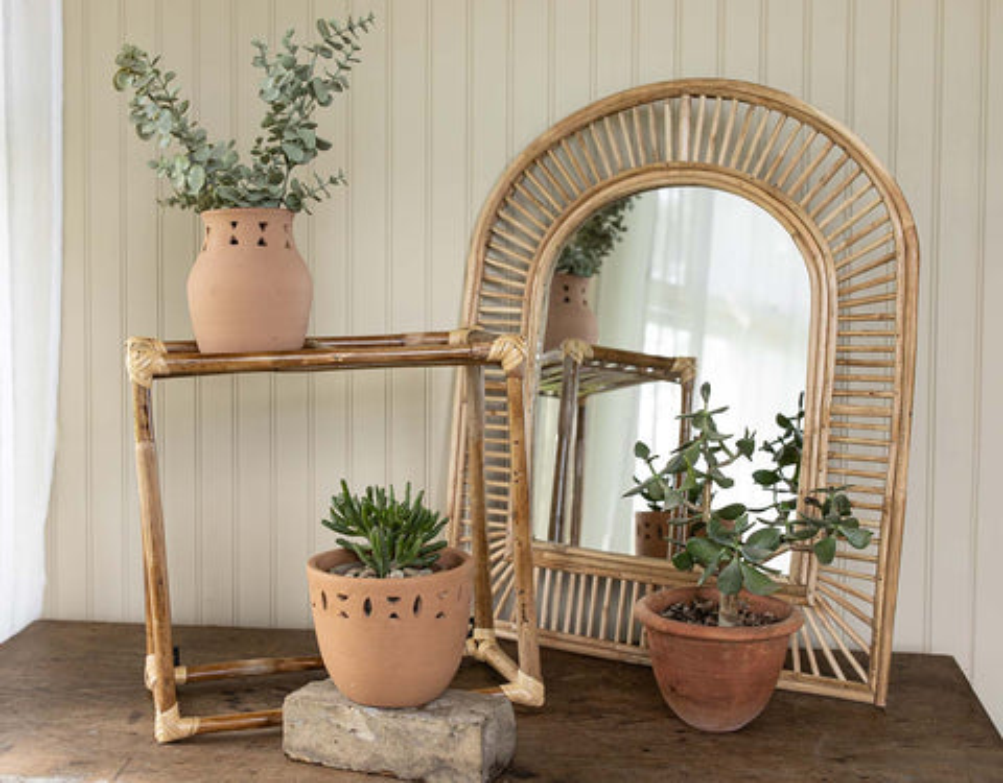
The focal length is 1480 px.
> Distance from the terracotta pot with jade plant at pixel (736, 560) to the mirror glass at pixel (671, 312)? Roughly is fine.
Approximately 1 ft
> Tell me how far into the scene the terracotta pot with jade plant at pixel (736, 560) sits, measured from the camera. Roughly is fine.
Approximately 4 ft
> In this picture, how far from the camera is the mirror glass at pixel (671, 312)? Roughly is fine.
Approximately 5 ft
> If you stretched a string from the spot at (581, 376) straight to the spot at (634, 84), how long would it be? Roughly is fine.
Approximately 1 ft
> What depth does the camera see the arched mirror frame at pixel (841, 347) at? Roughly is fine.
Approximately 5 ft
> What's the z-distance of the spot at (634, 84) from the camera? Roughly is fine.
Approximately 5 ft
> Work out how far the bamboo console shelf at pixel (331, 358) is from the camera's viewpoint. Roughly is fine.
Approximately 5 ft
